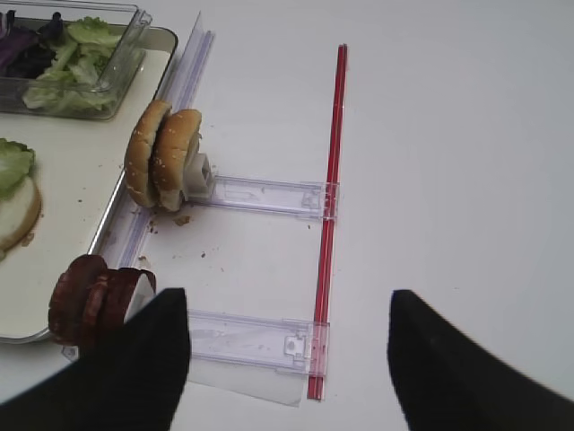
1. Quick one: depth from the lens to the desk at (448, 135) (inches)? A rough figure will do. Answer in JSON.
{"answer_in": 18}
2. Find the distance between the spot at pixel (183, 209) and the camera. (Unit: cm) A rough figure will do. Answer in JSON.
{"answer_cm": 40}
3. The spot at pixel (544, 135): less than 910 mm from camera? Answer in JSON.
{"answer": true}
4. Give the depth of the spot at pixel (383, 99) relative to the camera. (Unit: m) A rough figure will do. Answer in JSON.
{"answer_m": 0.48}
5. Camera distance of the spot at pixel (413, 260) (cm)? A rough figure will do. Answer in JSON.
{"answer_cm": 37}
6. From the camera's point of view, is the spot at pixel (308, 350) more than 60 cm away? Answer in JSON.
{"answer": false}
